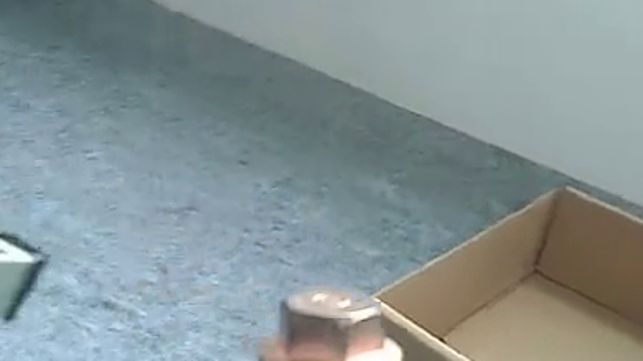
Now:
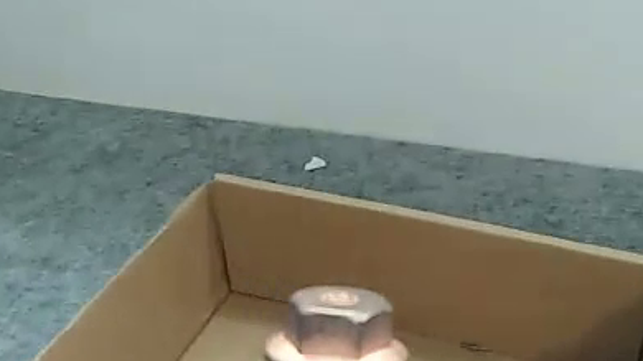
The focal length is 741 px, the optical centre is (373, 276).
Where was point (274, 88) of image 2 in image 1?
[584, 151]
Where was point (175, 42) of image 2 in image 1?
[523, 98]
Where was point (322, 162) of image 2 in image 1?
hidden
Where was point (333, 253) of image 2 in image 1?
[629, 262]
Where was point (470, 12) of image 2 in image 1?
out of view
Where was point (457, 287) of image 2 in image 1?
out of view
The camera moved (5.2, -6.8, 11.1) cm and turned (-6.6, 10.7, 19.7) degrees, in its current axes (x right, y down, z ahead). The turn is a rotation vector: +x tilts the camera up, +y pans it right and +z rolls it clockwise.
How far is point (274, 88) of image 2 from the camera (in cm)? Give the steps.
Match in image 1: (584, 151)
Lens distortion: small
Without the rotation = (584, 151) rotated by (6.6, -10.7, -19.7) degrees = (379, 26)
Disparity in x = 379 - 274 = 105 px
Pixels from centre = 379 - 373 = 6 px
Depth = (focal length × move right - pixels from centre × move ahead) / disparity = (741 × 5.2 - 6 × 11.1) / 105 = (3853.2 - 66.6) / 105 = 3786.6 / 105 = 36.1 cm
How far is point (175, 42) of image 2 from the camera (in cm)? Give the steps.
Match in image 1: (523, 98)
Lens distortion: small
Without the rotation = (523, 98) rotated by (6.6, -10.7, -19.7) degrees = (303, -9)
Disparity in x = 303 - 175 = 128 px
Pixels from centre = 303 - 373 = -70 px
Depth = (focal length × move right - pixels from centre × move ahead) / disparity = (741 × 5.2 - (-70) × 11.1) / 128 = (3853.2 - (-777)) / 128 = 4630.2 / 128 = 36.2 cm
